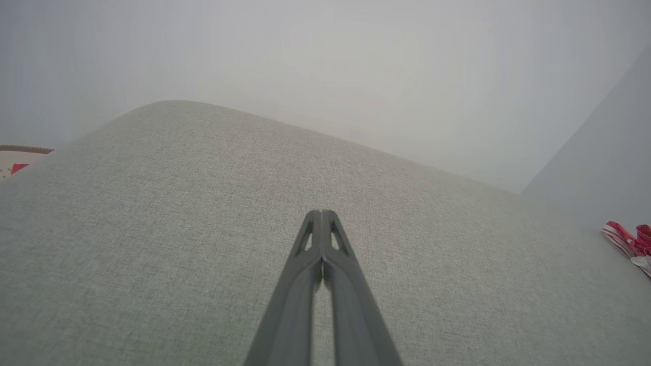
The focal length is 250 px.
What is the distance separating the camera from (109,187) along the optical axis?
22.4 cm

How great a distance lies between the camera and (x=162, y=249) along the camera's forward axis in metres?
0.19

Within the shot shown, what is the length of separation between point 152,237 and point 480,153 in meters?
0.70

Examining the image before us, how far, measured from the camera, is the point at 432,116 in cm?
58.7

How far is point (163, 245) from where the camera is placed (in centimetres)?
19.4

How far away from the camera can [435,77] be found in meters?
0.54

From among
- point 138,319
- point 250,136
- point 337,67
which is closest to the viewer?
point 138,319

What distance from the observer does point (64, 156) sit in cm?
24.5

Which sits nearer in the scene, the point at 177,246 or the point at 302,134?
the point at 177,246

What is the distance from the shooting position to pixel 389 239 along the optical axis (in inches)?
9.94

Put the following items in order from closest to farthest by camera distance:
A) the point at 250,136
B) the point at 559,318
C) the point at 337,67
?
1. the point at 559,318
2. the point at 250,136
3. the point at 337,67

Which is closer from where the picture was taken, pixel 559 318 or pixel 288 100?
pixel 559 318

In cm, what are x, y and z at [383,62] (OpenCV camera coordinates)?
(13.0, -24.4, 53.3)

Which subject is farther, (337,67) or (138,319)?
(337,67)

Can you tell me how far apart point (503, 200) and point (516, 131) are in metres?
0.32

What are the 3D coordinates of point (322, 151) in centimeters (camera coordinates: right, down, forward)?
(-0.2, -3.4, 35.3)

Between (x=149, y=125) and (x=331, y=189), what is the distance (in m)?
0.25

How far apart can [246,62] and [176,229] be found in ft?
1.46

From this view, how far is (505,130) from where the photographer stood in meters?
0.60

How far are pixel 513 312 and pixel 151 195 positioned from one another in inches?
13.97

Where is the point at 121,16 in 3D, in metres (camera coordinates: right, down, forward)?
(-0.422, -0.335, 0.498)

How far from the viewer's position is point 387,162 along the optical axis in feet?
1.23

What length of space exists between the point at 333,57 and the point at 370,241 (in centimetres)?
42.9
